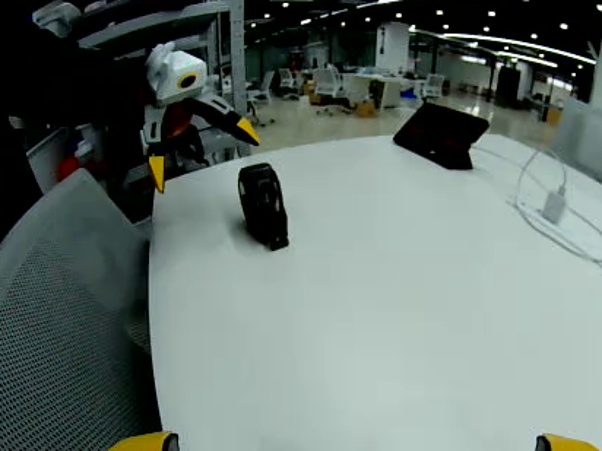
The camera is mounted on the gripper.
> Between the surface at (380, 215) and the surface at (180, 276), which is nearer the lens?
surface at (180, 276)
> Between the surface at (409, 27) and the surface at (193, 243), which is nearer the lens?
surface at (193, 243)
> Between the surface at (433, 48) and the surface at (330, 86), which is nearer the lens?
surface at (330, 86)
> camera to the surface at (155, 266) distance pls
Report lengths in mm.
359
